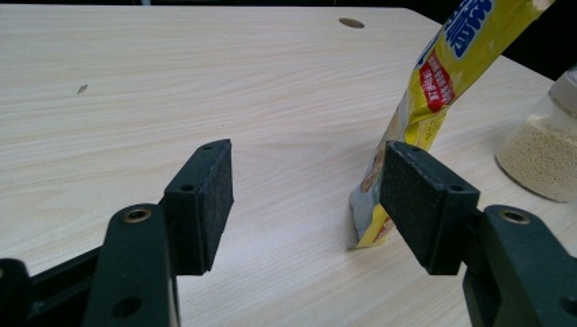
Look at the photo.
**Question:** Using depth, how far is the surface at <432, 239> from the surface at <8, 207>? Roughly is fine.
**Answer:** 23cm

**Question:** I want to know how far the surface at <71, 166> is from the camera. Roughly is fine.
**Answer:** 21cm

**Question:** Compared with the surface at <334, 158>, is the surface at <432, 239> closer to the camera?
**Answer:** yes

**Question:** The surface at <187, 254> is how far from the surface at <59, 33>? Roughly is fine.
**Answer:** 39cm

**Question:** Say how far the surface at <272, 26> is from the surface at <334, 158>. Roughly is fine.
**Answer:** 30cm

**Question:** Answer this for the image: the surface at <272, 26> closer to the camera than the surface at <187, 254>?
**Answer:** no

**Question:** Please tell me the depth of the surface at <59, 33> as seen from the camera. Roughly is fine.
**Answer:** 34cm

